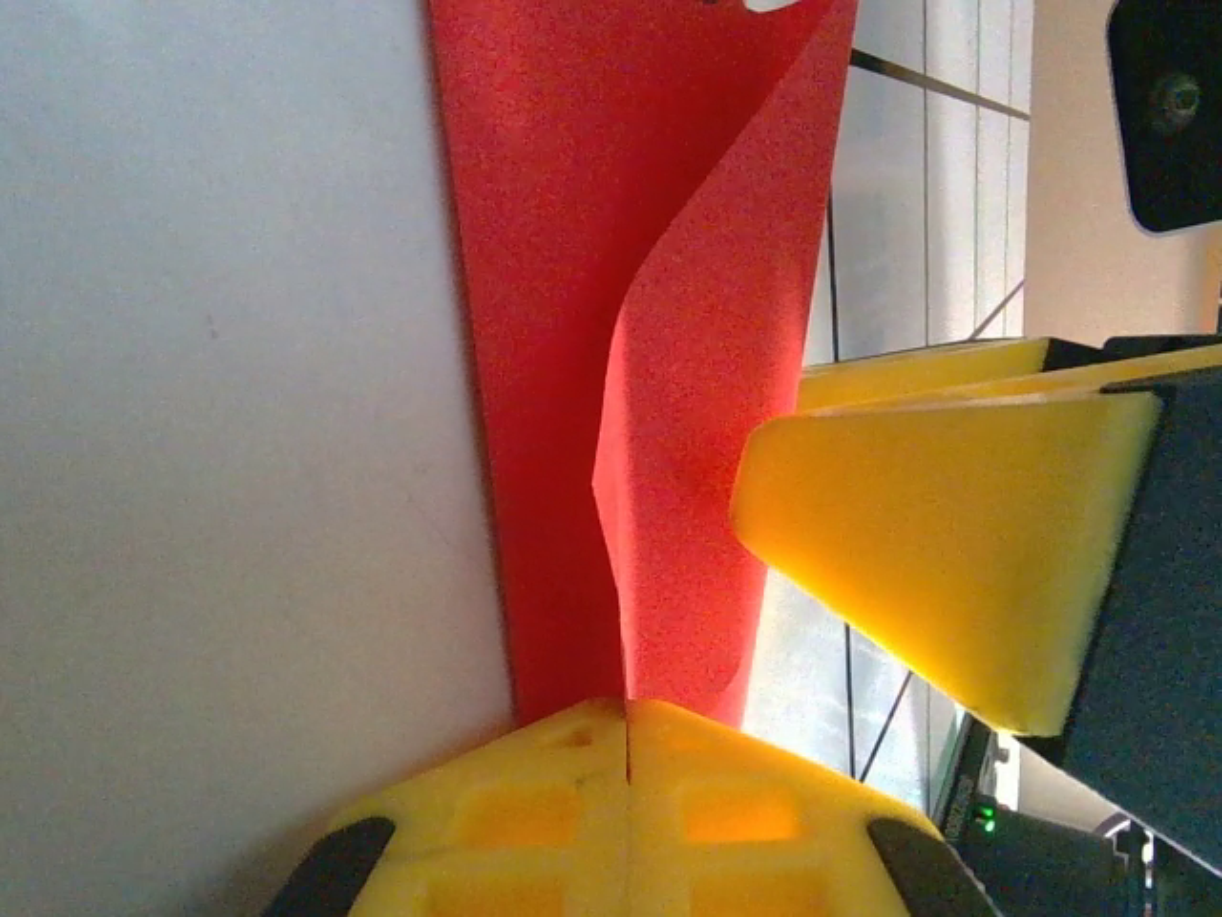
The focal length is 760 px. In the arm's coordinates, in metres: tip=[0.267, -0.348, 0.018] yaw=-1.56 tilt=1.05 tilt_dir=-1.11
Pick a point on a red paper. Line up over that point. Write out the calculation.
Red paper: pixel (642, 144)
Spot straight below the gripper: (555, 720)
Offset right in the picture ≈ 0.010 m
Offset up in the picture ≈ 0.075 m
Picture right, in the arm's axes = (cos(yaw), sin(yaw)) = (cos(-1.56), sin(-1.56)) = (0.011, -1.000)
Picture up, in the arm's axes = (-sin(yaw), cos(yaw)) = (1.000, 0.011)
Move = offset right × picture right + offset up × picture up = 0.010 × (0.011, -1.000) + 0.075 × (1.000, 0.011) = (0.075, -0.009) m
Goal = tip + move = (0.267, -0.348) + (0.075, -0.009) = (0.342, -0.357) m
Length of the move = √(0.075² + (-0.009)²) = 0.076 m
Lined up to begin with (within 0.02 m)? 0.076 ≥ 0.02, so no
